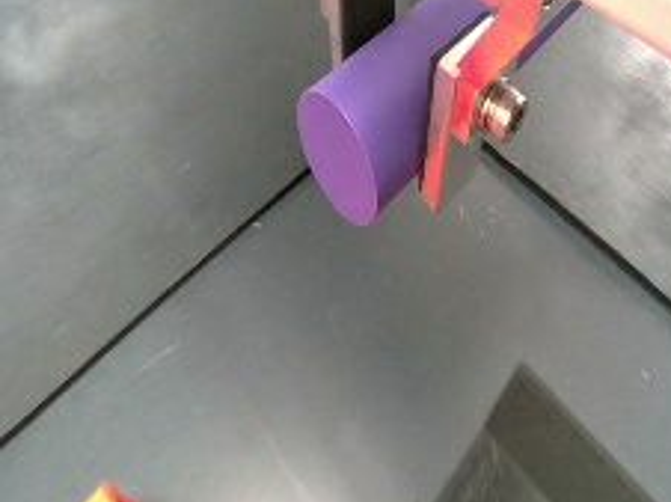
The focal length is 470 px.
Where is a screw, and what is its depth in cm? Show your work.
Pixel: (503, 108)
Edges: (482, 96), (521, 124)
Apparent size = √((521 − 482)² + (124 − 96)²) = 48 px
Real size ≈ 1.2 cm
Distance from the camera = focal length × real size ÷ apparent size = 470 × 1.2 ÷ 48 = 11.8 cm
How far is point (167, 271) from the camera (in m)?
0.34
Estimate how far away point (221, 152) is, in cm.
35.2
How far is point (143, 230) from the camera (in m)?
0.33
